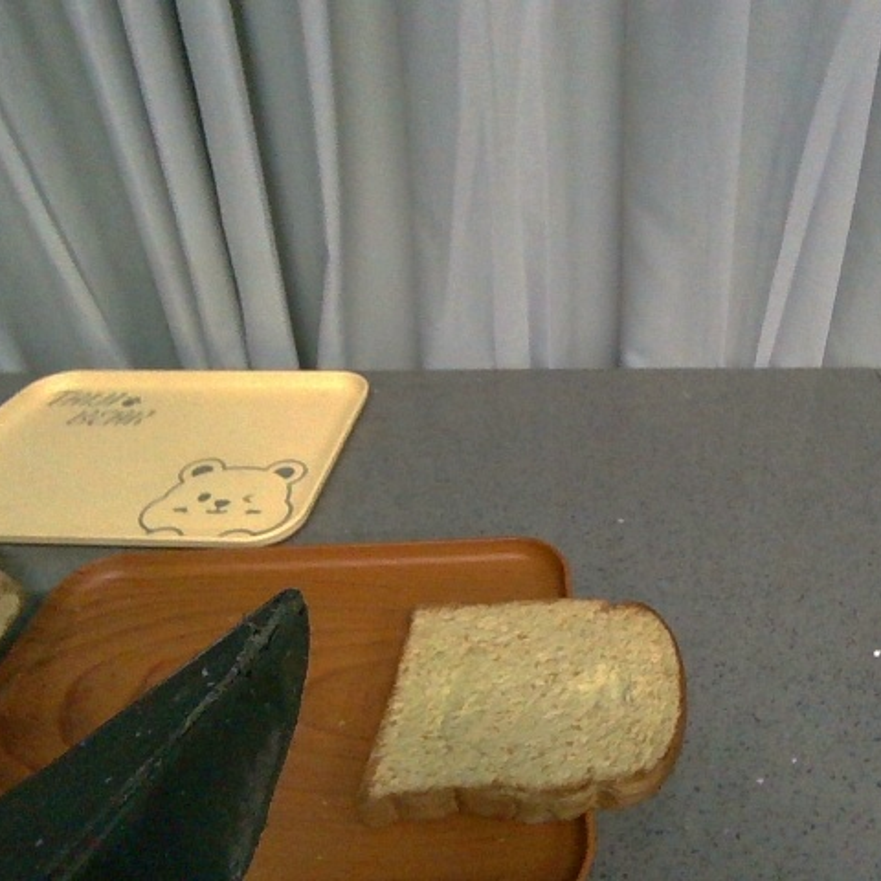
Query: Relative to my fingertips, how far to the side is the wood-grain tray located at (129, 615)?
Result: It comes to 25.8 centimeters to the left.
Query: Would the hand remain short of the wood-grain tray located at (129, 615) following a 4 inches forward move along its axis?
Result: yes
